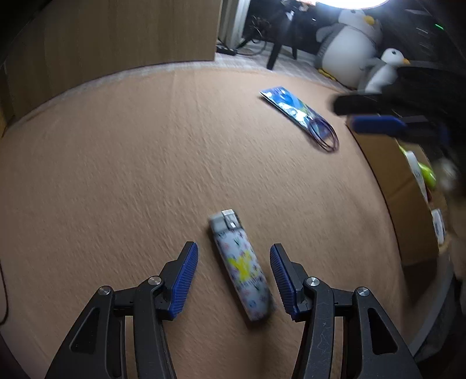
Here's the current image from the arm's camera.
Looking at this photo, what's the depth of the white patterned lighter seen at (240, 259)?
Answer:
11 cm.
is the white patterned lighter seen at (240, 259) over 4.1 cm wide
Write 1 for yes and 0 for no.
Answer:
0
